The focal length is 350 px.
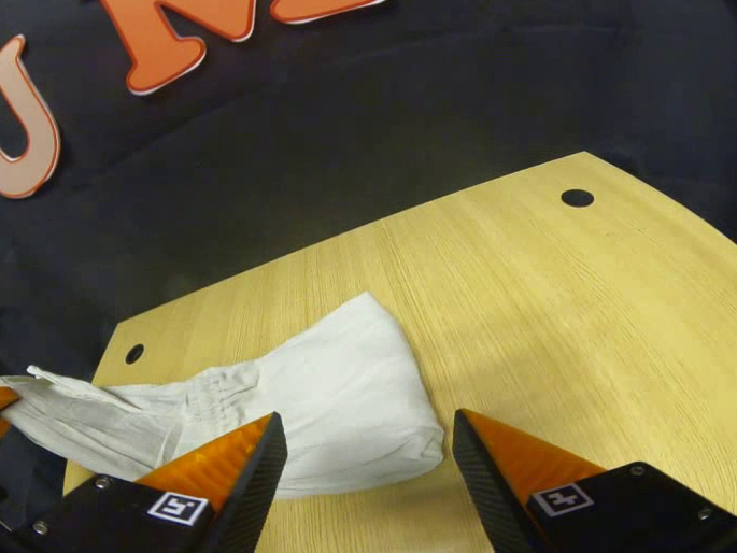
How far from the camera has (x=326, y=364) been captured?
0.36 metres

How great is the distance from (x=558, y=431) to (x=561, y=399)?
0.04 metres

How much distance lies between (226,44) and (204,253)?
0.41 m

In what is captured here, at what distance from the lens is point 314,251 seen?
630 mm

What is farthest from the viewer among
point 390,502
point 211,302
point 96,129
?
point 211,302

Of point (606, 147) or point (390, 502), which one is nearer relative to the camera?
point (390, 502)

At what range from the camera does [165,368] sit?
1.704 feet

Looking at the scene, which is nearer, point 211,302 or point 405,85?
point 405,85

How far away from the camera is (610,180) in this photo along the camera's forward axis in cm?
47.4

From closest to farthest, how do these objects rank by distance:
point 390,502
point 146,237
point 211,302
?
point 390,502
point 146,237
point 211,302

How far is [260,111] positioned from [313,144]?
9.6cm

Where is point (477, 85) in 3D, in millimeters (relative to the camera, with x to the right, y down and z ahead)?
(162, -316, 415)

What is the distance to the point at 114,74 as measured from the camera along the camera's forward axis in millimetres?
283

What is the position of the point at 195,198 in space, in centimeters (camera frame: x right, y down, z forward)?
(-27.2, -13.9, 48.0)

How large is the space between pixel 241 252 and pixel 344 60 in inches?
16.00

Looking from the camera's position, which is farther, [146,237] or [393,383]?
[146,237]

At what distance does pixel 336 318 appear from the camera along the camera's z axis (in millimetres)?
410

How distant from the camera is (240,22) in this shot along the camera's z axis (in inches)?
11.17

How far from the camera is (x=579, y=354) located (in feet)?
0.97

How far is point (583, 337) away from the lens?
0.31 meters

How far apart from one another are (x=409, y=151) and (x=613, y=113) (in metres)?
0.43

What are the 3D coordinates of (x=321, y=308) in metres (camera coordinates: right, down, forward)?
(-0.070, 0.053, 0.503)

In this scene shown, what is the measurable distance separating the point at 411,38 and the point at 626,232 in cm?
41.9
